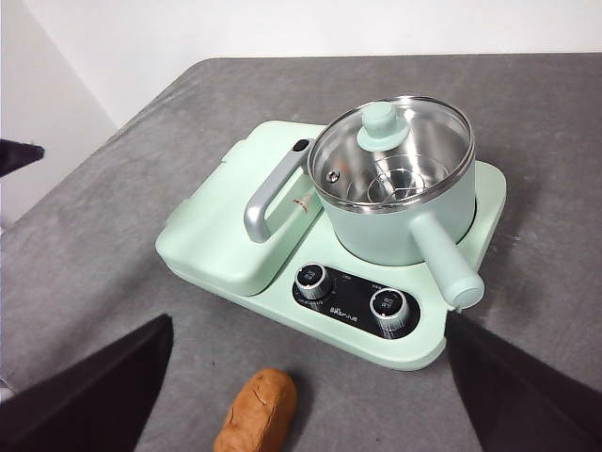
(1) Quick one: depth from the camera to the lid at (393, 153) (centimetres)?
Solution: 41.3
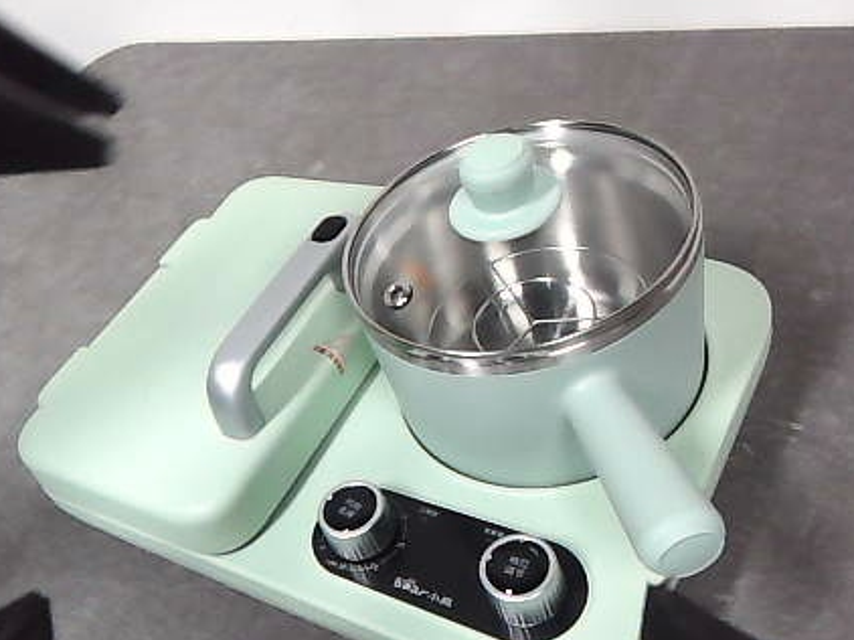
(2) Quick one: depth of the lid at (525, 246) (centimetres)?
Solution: 41.2
